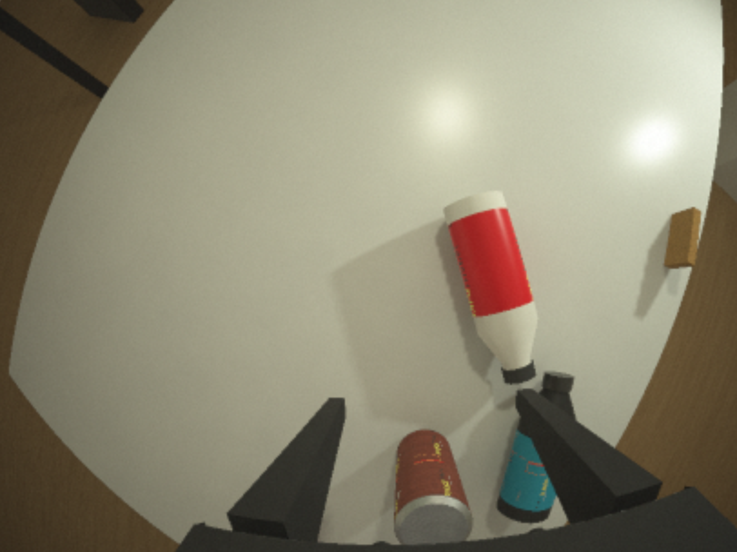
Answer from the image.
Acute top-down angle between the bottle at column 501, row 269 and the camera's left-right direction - 75 degrees
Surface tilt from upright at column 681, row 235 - 1 degree
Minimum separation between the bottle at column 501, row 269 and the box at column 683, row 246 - 18.3 cm
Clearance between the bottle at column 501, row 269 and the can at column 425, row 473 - 7.8 cm
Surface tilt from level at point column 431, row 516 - 0 degrees
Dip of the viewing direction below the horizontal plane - 84 degrees
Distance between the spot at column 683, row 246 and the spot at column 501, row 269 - 22.6 cm
